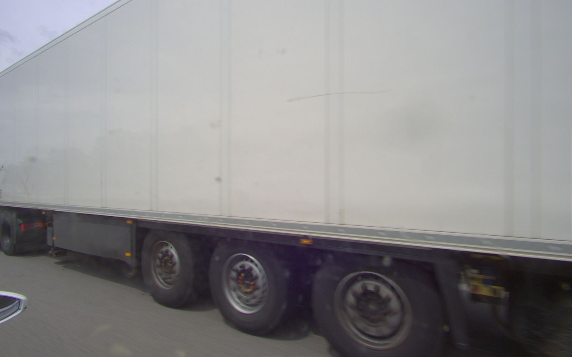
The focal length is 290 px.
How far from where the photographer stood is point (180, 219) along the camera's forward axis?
3364 millimetres

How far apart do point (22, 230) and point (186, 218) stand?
535 cm

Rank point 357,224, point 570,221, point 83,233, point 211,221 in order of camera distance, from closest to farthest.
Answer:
point 570,221, point 357,224, point 211,221, point 83,233

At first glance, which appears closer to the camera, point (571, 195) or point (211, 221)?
point (571, 195)

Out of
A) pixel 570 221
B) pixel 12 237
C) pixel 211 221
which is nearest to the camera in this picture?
pixel 570 221

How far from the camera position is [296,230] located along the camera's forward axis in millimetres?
2549

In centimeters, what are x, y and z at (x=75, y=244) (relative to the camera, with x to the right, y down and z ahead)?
(-378, 105, 525)

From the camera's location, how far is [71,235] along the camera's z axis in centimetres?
616

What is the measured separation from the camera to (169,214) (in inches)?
137

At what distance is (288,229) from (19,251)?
25.6ft

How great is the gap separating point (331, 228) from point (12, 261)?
712cm

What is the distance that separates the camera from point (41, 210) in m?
6.10

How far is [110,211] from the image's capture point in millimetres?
4275

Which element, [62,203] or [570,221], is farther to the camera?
[62,203]

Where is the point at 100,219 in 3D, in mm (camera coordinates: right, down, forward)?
(-2846, 520, 4481)

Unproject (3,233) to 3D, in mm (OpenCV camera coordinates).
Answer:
(-6561, 1094, 6772)

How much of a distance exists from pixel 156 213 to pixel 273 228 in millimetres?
1783

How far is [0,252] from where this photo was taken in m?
6.89

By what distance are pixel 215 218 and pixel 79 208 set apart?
3.12 meters

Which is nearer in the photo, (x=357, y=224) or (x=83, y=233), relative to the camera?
(x=357, y=224)

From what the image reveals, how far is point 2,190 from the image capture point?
6.68 m

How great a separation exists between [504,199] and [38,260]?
778cm

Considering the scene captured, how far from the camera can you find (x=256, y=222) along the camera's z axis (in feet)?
9.36
